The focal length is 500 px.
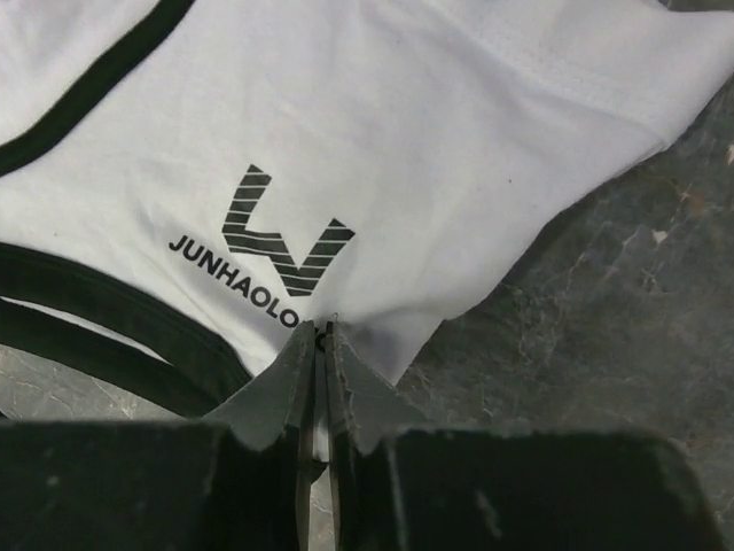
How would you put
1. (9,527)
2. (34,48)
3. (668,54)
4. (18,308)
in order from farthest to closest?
(18,308) > (34,48) > (668,54) > (9,527)

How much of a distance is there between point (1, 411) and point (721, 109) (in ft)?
0.842

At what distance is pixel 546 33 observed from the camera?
124 millimetres

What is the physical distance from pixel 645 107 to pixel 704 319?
2.20 inches

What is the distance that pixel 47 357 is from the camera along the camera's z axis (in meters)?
0.172

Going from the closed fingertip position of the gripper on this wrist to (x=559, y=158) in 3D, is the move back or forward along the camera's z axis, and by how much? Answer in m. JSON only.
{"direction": "back", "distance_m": 0.021}

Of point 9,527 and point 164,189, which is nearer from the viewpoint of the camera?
point 9,527

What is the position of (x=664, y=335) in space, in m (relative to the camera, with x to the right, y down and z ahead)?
(0.077, 0.016, 0.136)

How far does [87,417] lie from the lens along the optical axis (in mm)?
178

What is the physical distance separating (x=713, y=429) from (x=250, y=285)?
0.436ft

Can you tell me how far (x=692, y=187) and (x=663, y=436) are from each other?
6.7cm

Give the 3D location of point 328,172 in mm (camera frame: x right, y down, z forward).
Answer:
(-11, -29, 139)

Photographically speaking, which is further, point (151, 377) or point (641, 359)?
point (151, 377)

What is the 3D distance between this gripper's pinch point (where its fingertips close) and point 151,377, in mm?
64

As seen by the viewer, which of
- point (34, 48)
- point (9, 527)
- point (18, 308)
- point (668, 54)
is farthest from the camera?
point (18, 308)

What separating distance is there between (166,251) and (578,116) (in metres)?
0.122

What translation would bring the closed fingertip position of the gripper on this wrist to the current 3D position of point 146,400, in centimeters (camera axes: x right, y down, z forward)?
(-6.5, 2.7, 2.3)

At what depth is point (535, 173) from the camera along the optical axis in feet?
0.422

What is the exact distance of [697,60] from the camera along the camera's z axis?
0.119 meters

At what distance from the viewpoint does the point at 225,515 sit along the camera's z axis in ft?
0.106

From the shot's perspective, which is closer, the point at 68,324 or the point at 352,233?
the point at 352,233

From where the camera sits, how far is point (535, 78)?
0.415 feet

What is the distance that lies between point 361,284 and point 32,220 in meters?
0.118

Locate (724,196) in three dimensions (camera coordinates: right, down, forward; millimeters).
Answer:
(86, -19, 127)

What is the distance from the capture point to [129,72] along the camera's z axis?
146 mm

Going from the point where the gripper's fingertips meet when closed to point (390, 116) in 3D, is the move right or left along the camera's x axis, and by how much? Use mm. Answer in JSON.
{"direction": "right", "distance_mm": 20}

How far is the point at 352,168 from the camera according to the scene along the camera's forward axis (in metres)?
0.137
